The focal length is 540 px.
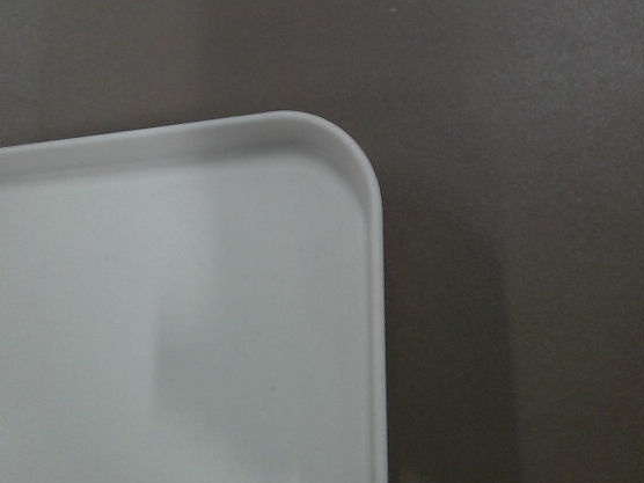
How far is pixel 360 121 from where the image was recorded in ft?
0.634

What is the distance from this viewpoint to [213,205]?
201mm

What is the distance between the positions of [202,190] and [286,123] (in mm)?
43

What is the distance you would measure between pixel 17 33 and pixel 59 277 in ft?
0.394

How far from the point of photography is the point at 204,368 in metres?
0.192

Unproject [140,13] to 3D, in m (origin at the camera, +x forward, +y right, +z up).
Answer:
(0.229, -0.077, 0.097)

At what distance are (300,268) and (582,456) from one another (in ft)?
0.349

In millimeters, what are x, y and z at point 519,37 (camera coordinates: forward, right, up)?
(181, 67, 70)

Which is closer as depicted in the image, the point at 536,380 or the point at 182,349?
the point at 536,380

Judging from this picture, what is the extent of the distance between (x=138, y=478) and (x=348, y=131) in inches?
5.69

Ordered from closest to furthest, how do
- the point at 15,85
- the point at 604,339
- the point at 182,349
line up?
the point at 604,339 < the point at 182,349 < the point at 15,85

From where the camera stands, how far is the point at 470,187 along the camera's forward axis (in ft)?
0.588

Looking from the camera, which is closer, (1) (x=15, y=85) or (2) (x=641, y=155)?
(2) (x=641, y=155)

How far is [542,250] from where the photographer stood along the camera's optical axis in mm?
170

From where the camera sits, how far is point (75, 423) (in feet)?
0.662

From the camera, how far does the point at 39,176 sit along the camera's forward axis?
0.225 metres

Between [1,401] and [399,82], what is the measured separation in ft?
0.641

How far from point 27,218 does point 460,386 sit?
18.3 cm

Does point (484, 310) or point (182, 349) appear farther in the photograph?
point (182, 349)

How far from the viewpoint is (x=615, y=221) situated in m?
0.165

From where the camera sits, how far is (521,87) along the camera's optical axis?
179 millimetres

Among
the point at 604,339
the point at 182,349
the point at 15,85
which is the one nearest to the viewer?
the point at 604,339

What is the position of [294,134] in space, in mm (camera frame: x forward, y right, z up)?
(191, -10, 38)
